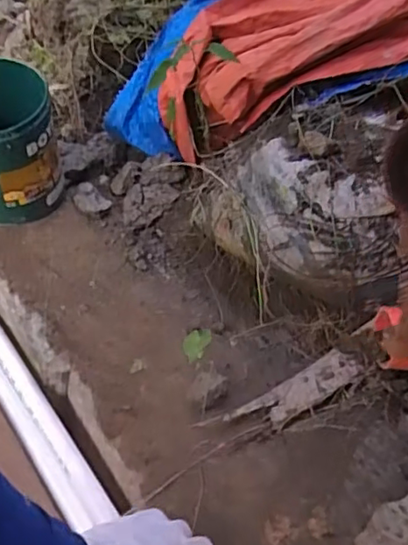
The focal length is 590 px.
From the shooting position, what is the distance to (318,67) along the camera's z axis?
84.0 cm

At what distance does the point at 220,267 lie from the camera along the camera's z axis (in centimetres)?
88.0

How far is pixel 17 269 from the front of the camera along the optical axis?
2.936ft

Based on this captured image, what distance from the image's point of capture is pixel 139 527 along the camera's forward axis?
0.569 meters

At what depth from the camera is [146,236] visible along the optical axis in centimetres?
95.7

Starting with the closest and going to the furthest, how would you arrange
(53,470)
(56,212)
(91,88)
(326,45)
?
(53,470) → (326,45) → (56,212) → (91,88)

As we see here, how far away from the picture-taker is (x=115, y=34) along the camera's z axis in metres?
1.045

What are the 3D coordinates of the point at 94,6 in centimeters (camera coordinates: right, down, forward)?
(-22.5, -54.2, 116.5)

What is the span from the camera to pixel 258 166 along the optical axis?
81.3cm

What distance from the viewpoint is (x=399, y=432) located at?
73.4 cm

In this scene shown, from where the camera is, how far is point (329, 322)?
811mm

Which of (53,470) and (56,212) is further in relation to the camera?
(56,212)

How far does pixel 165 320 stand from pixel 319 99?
39.3 cm

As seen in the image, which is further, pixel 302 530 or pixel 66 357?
pixel 66 357

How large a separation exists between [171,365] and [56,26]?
78.6cm

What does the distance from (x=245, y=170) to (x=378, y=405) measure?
353 mm

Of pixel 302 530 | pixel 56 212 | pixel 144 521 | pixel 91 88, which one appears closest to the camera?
pixel 144 521

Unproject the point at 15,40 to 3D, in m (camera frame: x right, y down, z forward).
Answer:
(-0.424, -0.518, 1.292)

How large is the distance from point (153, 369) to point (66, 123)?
573 mm

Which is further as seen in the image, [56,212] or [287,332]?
[56,212]

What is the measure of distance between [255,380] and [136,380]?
153 mm

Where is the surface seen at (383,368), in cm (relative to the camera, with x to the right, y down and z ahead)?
(22.4, 11.9, 75.4)

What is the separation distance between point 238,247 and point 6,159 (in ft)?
1.154
